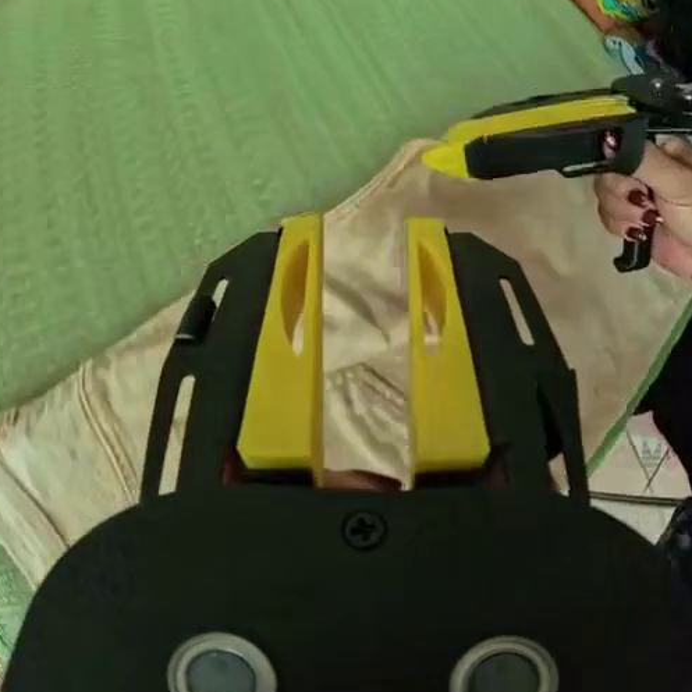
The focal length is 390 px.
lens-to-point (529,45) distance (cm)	70.1
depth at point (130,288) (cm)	40.0
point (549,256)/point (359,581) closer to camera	point (359,581)
